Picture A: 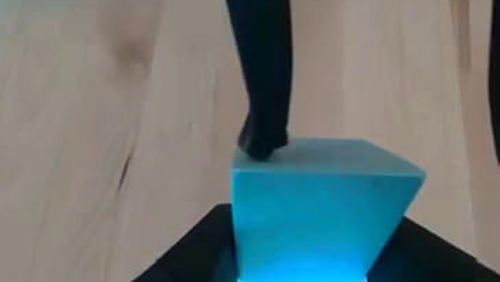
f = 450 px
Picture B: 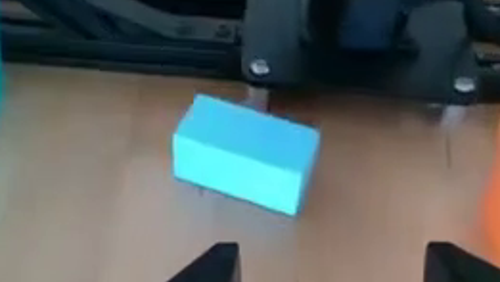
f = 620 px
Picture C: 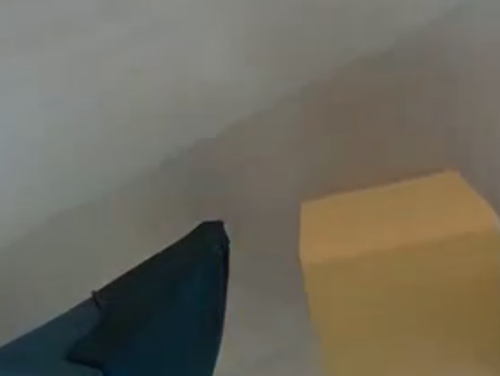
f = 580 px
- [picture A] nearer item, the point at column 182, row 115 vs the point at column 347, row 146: The point at column 347, row 146
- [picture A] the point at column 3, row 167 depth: 282 millimeters
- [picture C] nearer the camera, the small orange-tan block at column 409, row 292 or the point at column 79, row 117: The small orange-tan block at column 409, row 292
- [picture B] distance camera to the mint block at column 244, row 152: 282 millimeters
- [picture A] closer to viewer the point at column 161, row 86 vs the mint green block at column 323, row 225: The mint green block at column 323, row 225
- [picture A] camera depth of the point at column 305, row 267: 90 millimeters
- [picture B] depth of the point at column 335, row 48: 334 millimeters
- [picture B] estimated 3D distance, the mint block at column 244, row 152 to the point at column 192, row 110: 35 millimeters
